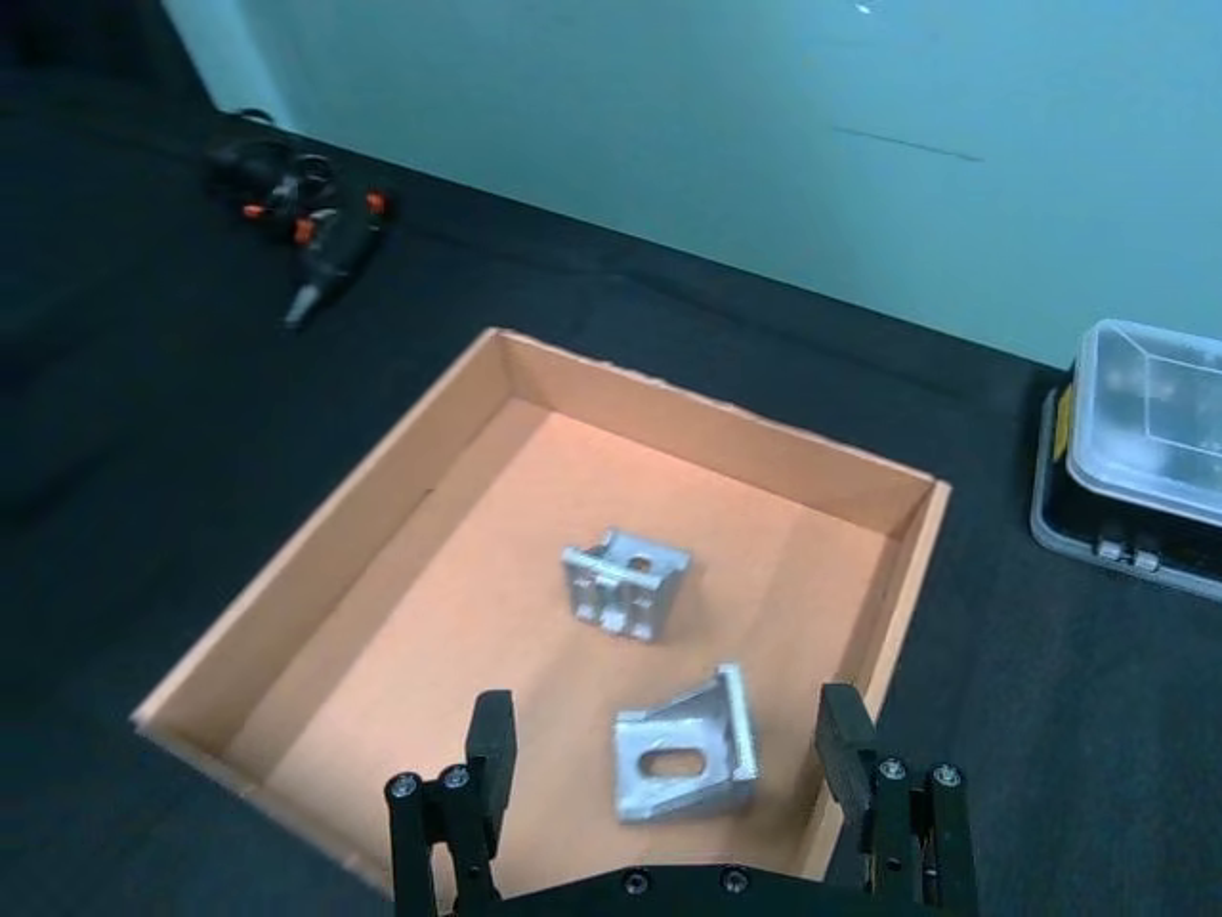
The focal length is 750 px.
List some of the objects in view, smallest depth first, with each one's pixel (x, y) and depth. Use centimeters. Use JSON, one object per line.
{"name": "silver metal bracket", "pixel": [627, 583], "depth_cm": 25.0}
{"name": "silver metal bracket", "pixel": [711, 721], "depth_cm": 25.0}
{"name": "brown cardboard box", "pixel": [361, 654], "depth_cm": 27.9}
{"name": "black orange tool", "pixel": [298, 197], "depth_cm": 41.8}

